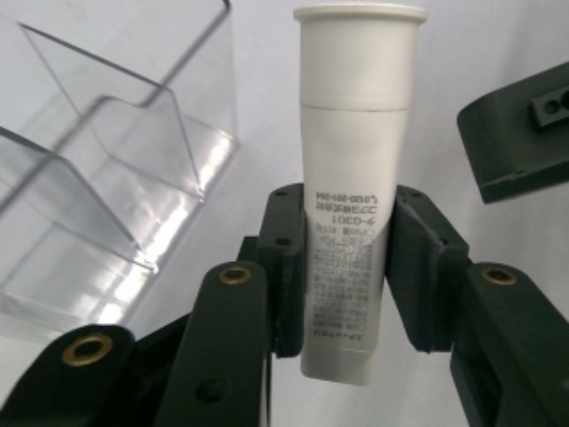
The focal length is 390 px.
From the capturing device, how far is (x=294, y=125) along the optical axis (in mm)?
229

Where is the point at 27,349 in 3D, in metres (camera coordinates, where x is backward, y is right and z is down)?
(-0.170, -0.106, 0.057)

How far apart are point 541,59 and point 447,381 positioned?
0.24 metres

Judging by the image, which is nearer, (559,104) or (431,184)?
(559,104)

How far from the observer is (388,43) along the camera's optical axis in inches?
3.05

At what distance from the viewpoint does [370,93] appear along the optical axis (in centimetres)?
8.1

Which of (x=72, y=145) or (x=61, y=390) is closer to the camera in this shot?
(x=61, y=390)

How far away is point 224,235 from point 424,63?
0.595ft

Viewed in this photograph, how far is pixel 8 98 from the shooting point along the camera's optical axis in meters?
0.22

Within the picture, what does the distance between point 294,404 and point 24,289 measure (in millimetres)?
112

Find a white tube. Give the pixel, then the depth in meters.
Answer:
[351, 178], 0.089 meters

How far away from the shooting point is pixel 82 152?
4.09 inches

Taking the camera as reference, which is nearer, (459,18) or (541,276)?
(541,276)

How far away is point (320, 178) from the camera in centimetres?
9.2

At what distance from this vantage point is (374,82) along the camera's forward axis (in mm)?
80

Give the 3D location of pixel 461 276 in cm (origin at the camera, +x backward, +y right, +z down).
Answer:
(-7.8, 3.7, 1.3)

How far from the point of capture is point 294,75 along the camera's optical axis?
246mm

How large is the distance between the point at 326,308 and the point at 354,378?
0.072ft
